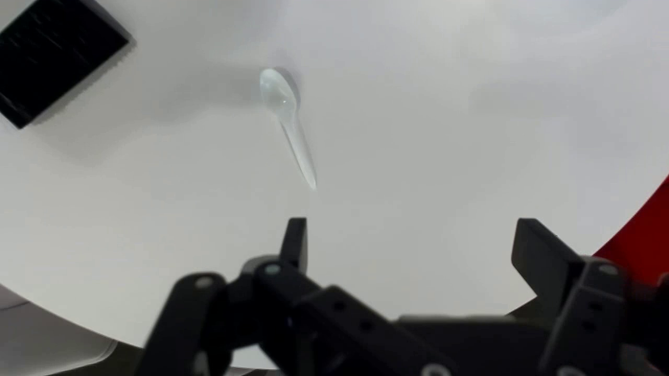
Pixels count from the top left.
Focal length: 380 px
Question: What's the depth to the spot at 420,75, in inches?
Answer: 15.4 inches

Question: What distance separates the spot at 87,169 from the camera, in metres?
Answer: 0.435 metres

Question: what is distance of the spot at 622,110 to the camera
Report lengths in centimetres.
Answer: 42.3 centimetres

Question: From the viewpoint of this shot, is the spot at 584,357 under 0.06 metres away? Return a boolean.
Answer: false

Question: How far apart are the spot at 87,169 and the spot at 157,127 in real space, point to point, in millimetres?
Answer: 103 millimetres

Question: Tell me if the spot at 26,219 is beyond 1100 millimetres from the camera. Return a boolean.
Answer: false

